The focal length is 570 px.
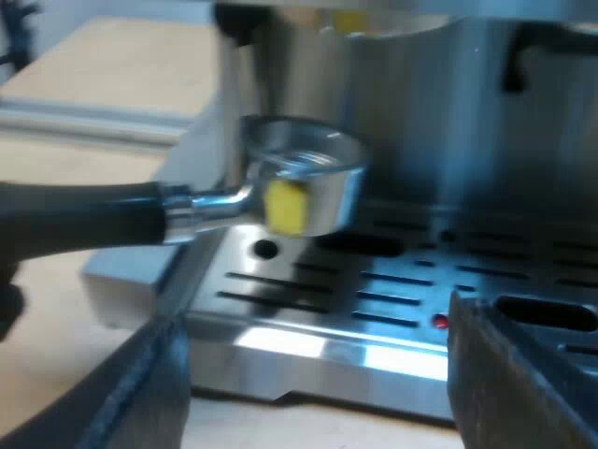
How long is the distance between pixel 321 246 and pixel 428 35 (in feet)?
0.445

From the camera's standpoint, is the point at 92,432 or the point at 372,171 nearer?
the point at 92,432

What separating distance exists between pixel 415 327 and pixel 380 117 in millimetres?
128

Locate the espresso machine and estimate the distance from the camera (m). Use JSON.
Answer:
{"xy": [448, 112], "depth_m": 0.336}

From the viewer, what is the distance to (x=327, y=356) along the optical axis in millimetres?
298

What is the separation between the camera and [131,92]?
2.038 feet

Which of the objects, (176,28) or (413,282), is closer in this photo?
(413,282)

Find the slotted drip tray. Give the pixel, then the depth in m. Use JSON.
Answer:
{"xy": [392, 290], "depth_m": 0.327}

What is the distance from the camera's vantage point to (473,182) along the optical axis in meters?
0.361

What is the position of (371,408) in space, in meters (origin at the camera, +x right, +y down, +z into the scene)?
(0.037, 0.101, 0.332)

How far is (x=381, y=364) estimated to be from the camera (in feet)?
0.963

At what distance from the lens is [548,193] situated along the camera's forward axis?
1.160 feet

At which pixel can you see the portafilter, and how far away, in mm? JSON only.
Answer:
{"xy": [304, 182], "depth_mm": 246}

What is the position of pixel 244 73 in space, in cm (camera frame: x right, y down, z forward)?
(-3.9, -9.8, 35.0)

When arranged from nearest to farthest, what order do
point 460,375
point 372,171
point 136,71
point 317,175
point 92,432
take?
point 92,432, point 460,375, point 317,175, point 372,171, point 136,71

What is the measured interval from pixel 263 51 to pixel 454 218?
0.158 m

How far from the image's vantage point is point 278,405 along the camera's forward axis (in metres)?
0.337

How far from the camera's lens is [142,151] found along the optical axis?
53.2cm

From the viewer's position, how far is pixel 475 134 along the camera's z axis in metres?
0.341

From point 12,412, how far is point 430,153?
0.964ft
